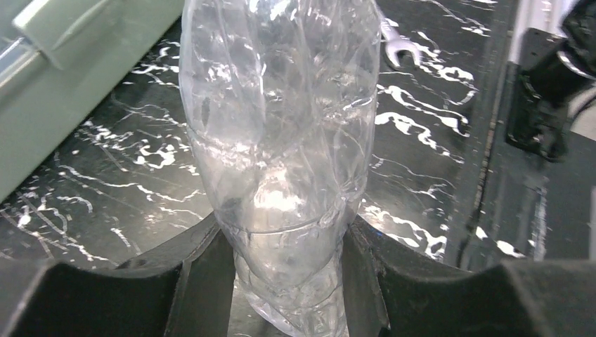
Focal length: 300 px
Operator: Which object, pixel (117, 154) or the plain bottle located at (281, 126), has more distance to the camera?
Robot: pixel (117, 154)
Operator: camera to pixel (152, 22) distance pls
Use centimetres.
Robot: 36.3 cm
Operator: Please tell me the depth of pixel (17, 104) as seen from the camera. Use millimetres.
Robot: 261 mm
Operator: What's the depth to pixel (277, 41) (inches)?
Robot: 2.7 in
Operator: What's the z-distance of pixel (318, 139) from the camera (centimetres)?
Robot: 8.0 cm
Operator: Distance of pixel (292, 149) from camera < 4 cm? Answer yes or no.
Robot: no
